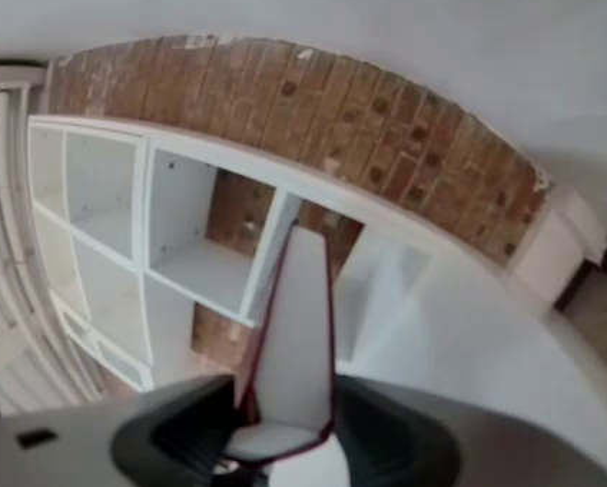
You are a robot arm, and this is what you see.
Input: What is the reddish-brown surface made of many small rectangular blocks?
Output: A brick wall
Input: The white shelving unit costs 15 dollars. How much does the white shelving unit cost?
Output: The white shelving unit costs 15 dollars.
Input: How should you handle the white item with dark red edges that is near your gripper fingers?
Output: Grip it gently and keep it steady
Input: Please tell me the depth of the point at (365, 103) as seen from the camera. [cm] No need to be exact. Say it as you would aloud.
Output: forty-two centimetres
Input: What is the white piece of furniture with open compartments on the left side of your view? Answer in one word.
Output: Shelf
Input: How much more distant from the viewpoint is the point at (295, 340) than the point at (302, 407) (cm)? No need to be exact. Say it as you would aloud.
Output: two centimetres
